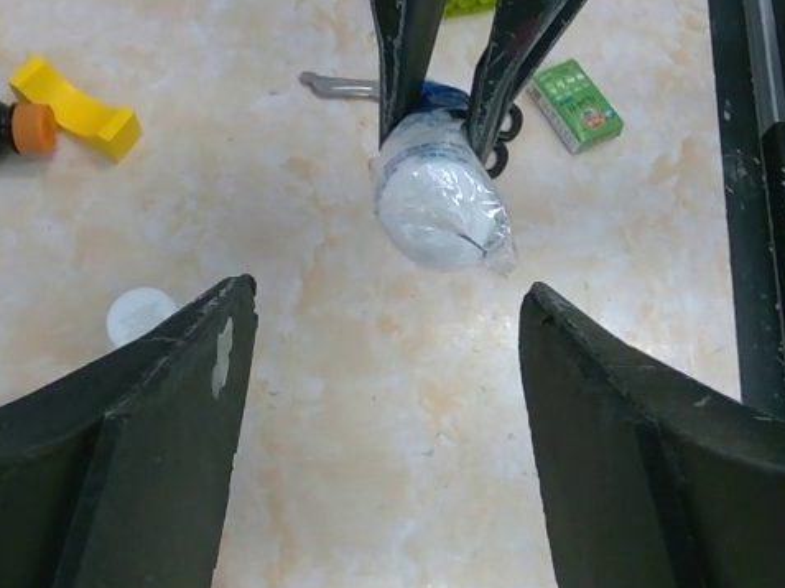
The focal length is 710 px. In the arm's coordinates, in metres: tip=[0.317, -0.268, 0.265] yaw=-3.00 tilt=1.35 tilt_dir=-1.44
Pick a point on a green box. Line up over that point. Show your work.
Green box: at (575, 106)
Spot straight below the gripper: (356, 467)
Offset right in the image ≈ 0.139 m
Offset up in the image ≈ 0.223 m
Image right, in the arm's axes = (cos(yaw), sin(yaw)) = (cos(-3.00), sin(-3.00)) = (-0.990, -0.141)
Image up, in the arm's axes = (-sin(yaw), cos(yaw)) = (0.141, -0.990)
Move = offset right × image right + offset up × image up = 0.139 × (-0.990, -0.141) + 0.223 × (0.141, -0.990) = (-0.106, -0.240) m
New position = tip + move = (0.317, -0.268) + (-0.106, -0.240) = (0.211, -0.508) m
Length of the move = √((-0.106)² + (-0.240)²) = 0.262 m
Lined up before moving (within 0.02 m)? 0.262 ≥ 0.02, so no
